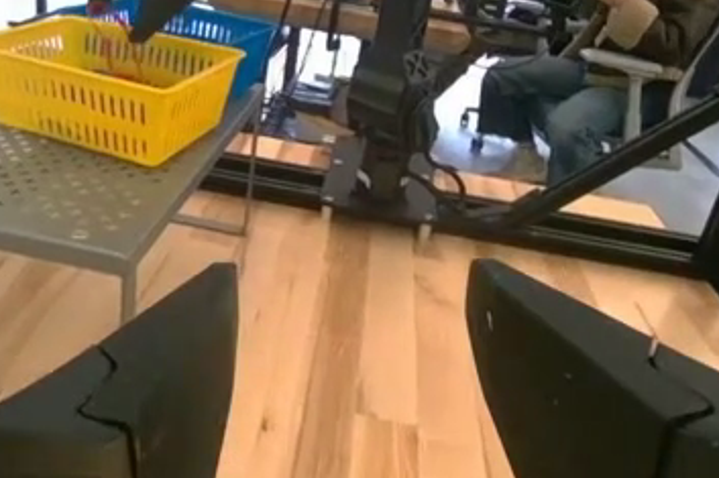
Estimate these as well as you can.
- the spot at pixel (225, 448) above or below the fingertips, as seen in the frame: below
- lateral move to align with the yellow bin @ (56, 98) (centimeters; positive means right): -17
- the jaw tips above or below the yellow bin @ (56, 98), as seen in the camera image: below
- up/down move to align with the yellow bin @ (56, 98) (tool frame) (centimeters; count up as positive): -4
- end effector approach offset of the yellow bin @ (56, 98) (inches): 12
